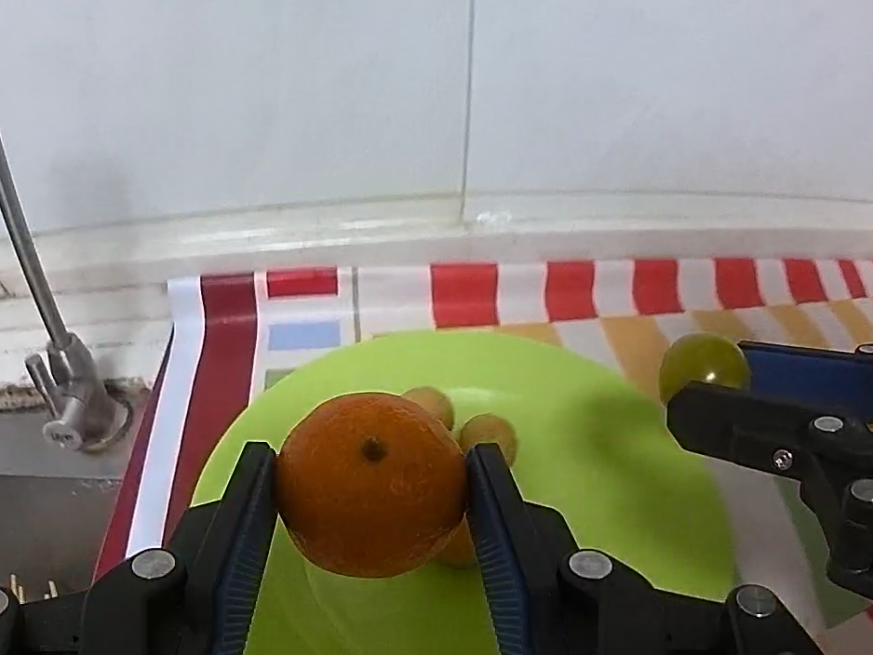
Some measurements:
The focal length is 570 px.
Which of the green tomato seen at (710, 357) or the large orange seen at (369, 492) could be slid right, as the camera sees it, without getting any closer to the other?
The green tomato
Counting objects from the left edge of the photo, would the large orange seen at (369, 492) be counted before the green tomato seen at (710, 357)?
Yes
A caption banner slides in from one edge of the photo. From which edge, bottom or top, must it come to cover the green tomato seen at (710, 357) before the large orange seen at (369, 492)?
Top
